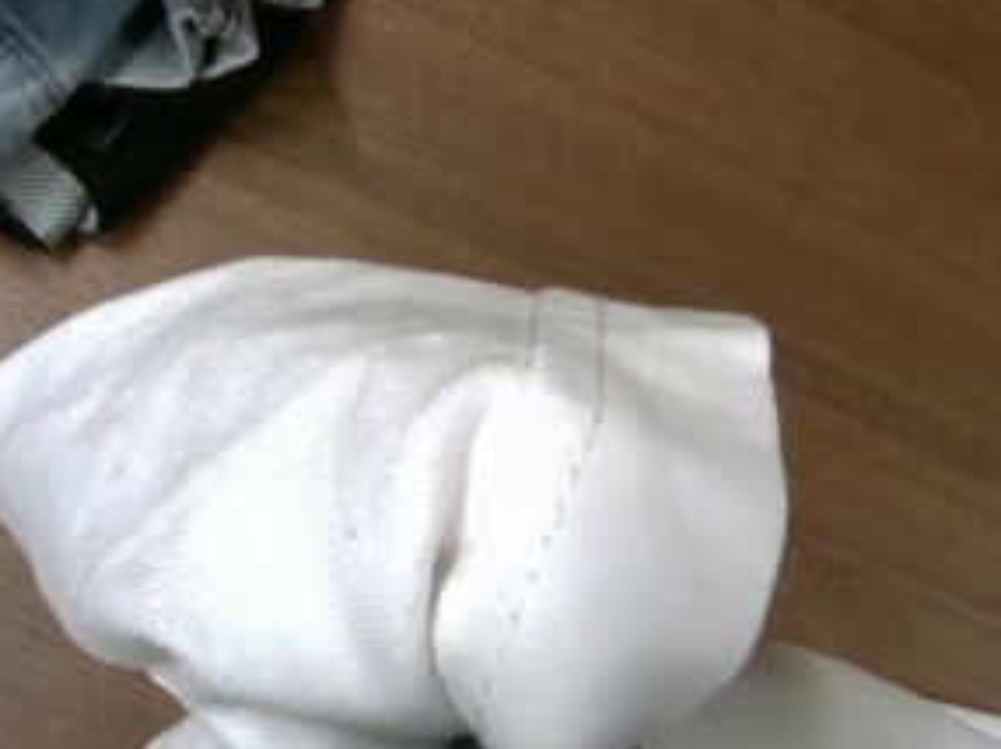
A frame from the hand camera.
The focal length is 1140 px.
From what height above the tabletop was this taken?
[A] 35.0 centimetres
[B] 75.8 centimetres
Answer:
[A]
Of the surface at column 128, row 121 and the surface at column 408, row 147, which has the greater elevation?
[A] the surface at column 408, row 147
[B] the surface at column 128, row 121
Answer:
[B]
